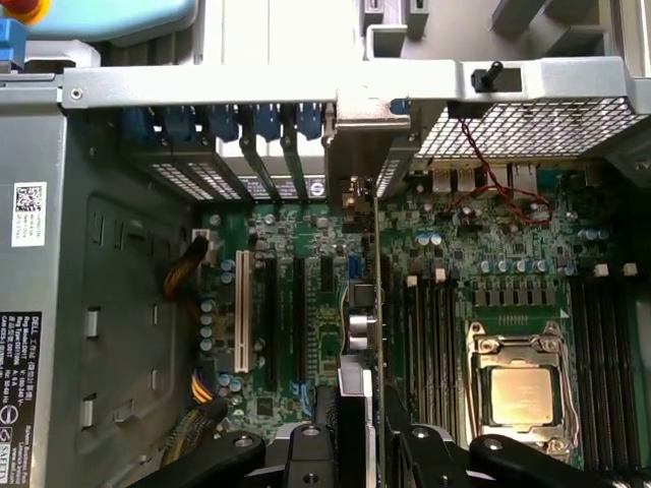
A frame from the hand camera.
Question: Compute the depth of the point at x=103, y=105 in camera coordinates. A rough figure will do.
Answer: 16 cm.

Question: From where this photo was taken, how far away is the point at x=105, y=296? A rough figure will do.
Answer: 19 cm.

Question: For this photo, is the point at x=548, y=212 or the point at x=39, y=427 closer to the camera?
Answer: The point at x=39, y=427.

